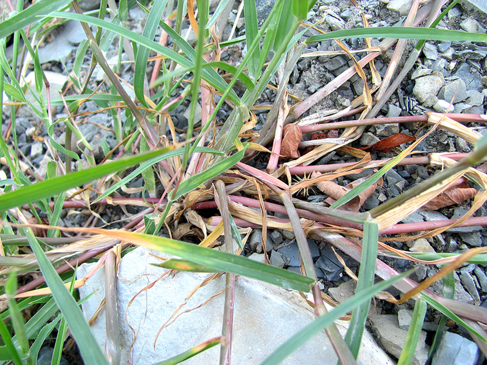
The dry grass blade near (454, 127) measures 0.007 metres across.
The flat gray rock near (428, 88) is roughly 0.016 metres across.
